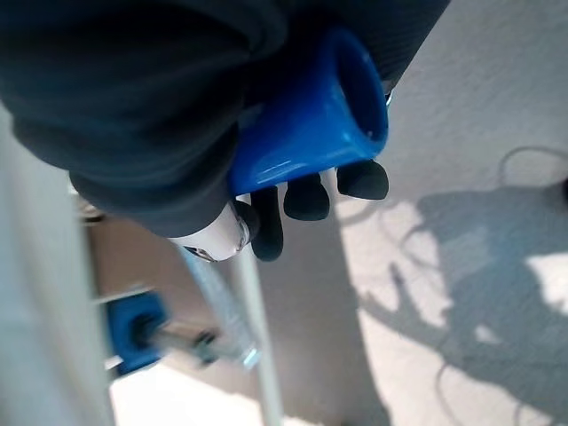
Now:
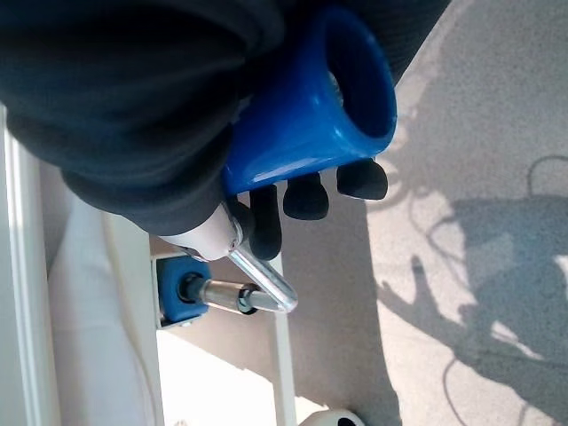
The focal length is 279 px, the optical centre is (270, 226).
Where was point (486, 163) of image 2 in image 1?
[451, 167]
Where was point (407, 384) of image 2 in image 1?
[398, 396]
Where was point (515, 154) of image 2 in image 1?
[478, 156]
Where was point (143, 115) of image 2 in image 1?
on the gripper
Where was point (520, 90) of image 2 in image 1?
[477, 92]
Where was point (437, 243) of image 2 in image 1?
[411, 251]
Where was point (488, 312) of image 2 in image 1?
[470, 317]
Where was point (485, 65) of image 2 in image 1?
[440, 68]
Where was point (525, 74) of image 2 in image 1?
[481, 75]
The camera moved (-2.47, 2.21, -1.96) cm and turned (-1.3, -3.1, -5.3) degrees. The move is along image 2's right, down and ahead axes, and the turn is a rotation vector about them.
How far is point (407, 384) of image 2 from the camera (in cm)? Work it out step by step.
Same point in image 1: (398, 396)
Lens distortion: small
Without the rotation = (398, 396) rotated by (1.3, 3.1, 5.3) degrees = (398, 403)
Parallax in y = 403 - 384 = 19 px
Pixels from centre = 403 - 226 = 177 px
Depth = (focal length * move down - pixels from centre * move ahead) / parallax = (279 * 2.21 - 177 * (-1.96)) / 19 = (616.59 - (-346.92)) / 19 = 963.51 / 19 = 50.7 cm
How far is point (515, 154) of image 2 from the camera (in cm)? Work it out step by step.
Same point in image 1: (478, 156)
Lens distortion: small
Without the rotation = (478, 156) rotated by (1.3, 3.1, 5.3) degrees = (510, 167)
Parallax in y = 167 - 154 = 13 px
Pixels from centre = 167 - 226 = -59 px
Depth = (focal length * move down - pixels from centre * move ahead) / parallax = (279 * 2.21 - (-59) * (-1.96)) / 13 = (616.59 - 115.64) / 13 = 500.95 / 13 = 38.5 cm
